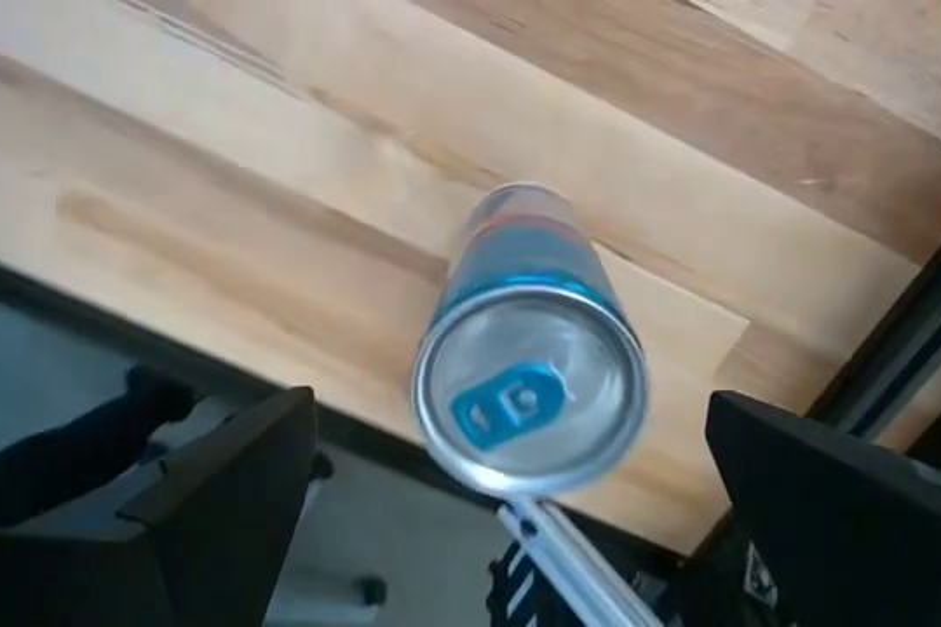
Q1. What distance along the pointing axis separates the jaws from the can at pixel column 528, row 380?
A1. Around 0.012 m

